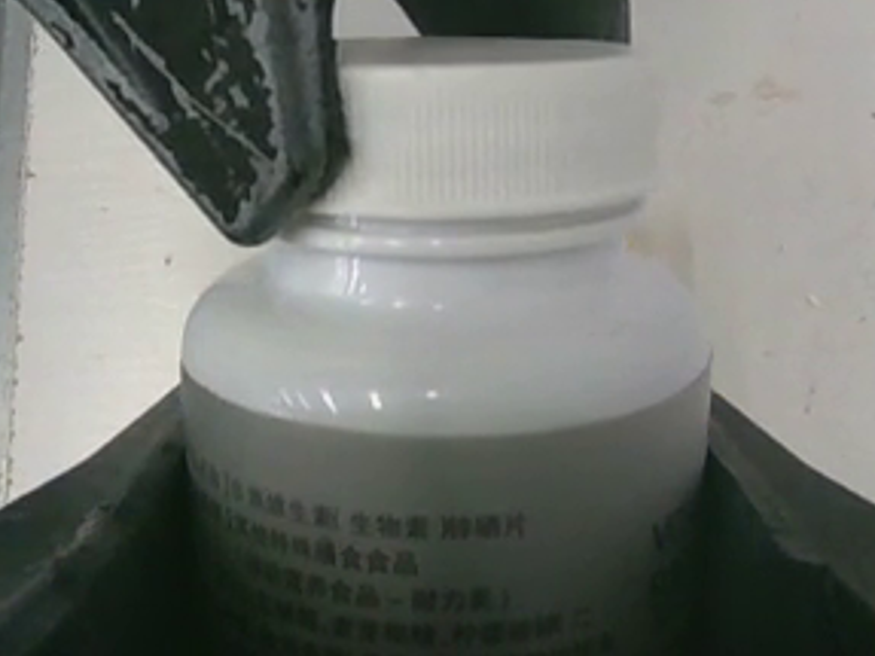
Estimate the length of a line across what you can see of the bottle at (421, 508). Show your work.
Physical size ≈ 4.6 cm
Endpoints: (190, 508), (699, 508)
Apparent size = 699 - 190 = 509 px
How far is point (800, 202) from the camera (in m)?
0.305
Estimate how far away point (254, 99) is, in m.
0.090
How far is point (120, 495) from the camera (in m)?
0.101
